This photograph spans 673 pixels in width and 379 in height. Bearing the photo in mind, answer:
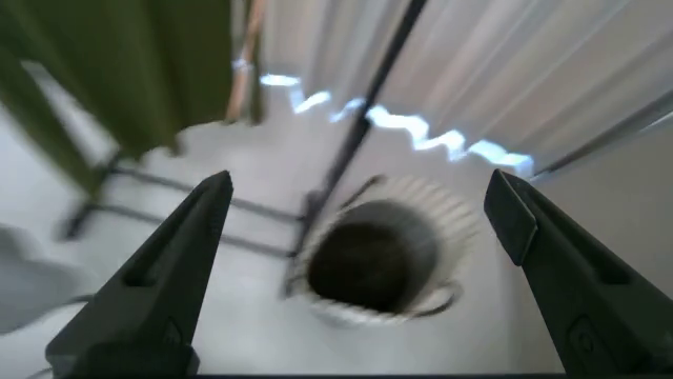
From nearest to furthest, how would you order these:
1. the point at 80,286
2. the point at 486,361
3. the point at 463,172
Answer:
the point at 80,286, the point at 486,361, the point at 463,172

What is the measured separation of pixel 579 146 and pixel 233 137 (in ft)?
4.87

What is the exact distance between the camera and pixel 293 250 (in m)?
1.23

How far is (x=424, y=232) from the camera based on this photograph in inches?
43.53

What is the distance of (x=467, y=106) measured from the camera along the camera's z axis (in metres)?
1.44

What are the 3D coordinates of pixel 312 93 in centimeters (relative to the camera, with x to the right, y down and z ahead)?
(-9.6, -41.9, 149.7)

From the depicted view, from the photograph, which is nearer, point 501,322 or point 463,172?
point 501,322

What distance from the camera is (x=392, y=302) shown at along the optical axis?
43.96 inches

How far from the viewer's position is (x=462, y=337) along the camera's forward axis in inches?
49.67

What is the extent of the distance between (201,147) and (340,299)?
0.77 m

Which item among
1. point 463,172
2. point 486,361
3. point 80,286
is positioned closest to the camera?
point 80,286

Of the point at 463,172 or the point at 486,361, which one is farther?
the point at 463,172

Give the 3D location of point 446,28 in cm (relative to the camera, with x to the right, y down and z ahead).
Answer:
(38.5, -54.9, 116.1)

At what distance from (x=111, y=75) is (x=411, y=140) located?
4.184ft

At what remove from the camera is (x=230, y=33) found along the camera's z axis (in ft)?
2.08

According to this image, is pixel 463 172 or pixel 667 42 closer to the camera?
pixel 667 42

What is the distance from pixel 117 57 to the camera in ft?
1.73

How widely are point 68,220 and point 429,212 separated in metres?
1.15

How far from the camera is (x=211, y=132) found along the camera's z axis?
1346 millimetres

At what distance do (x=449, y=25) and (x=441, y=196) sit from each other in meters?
0.61

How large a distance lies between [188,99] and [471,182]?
1.30m

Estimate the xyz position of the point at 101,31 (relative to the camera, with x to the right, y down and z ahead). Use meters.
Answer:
(-0.337, -0.227, 0.482)

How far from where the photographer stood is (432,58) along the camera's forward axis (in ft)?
4.20
